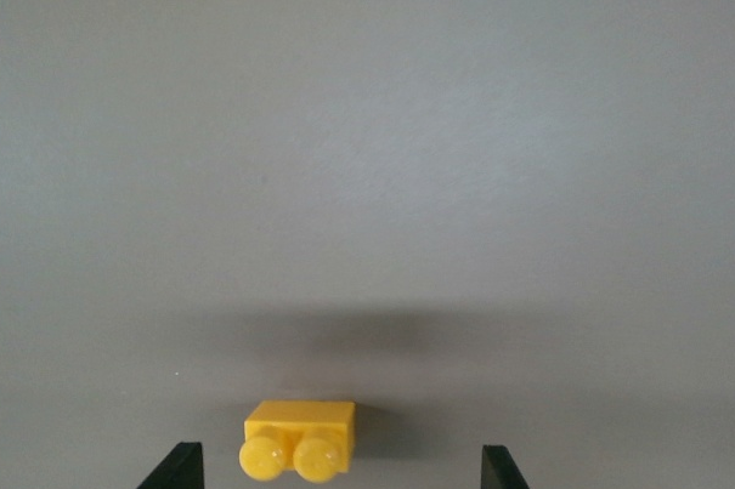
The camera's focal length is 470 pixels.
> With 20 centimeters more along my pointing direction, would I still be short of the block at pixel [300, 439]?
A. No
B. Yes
A
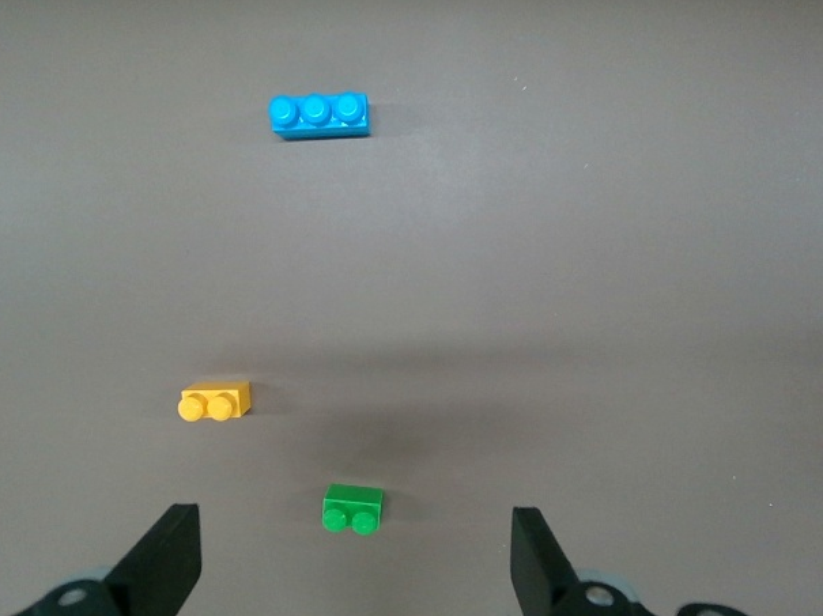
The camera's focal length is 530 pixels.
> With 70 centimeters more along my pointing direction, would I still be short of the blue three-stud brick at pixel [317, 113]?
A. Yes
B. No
B
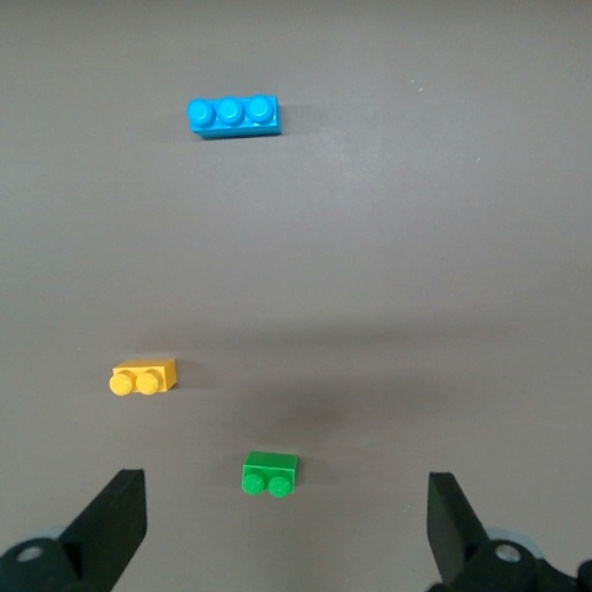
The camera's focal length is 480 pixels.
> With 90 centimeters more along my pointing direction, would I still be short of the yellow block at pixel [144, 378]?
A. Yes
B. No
B
